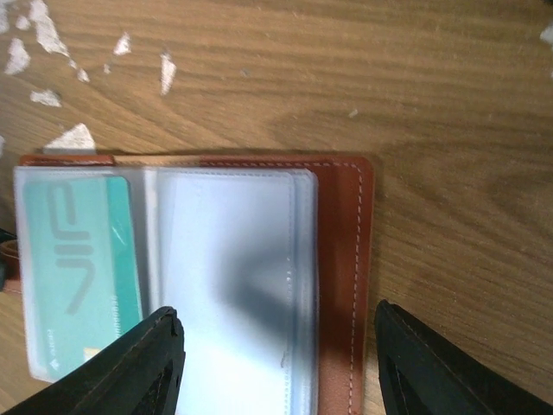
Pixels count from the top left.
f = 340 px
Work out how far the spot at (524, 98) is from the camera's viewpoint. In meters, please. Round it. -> Roughly 0.08 m from the viewpoint.
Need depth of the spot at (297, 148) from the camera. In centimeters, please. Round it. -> It's roughly 11 cm from the lens.
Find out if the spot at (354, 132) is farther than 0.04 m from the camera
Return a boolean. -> True
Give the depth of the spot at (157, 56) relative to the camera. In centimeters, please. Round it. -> Close to 13 cm.
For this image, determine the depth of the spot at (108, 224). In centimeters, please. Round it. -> Depth: 13 cm.
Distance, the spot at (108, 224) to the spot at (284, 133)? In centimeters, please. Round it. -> Close to 8 cm.
